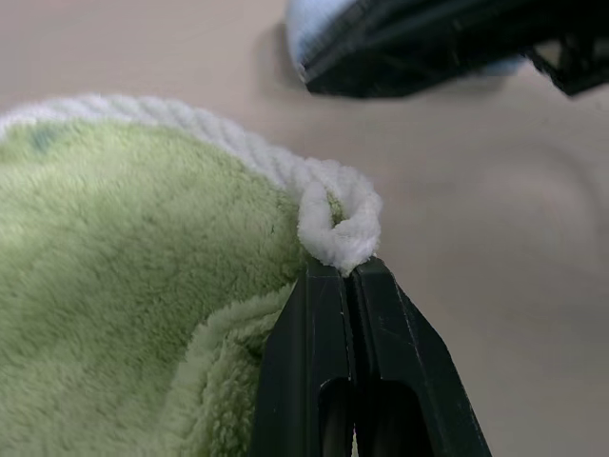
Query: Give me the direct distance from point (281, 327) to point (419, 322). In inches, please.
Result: ~1.0 inches.
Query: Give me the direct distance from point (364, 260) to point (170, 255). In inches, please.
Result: ~2.1 inches.
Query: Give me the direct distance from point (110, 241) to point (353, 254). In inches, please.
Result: ~2.7 inches.
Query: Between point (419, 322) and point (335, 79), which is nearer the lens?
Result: Point (419, 322).
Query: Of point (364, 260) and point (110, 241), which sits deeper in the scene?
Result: Point (110, 241).
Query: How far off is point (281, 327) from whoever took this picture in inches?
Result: ~2.7 inches.
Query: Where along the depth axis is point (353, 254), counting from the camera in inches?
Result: ~3.2 inches.
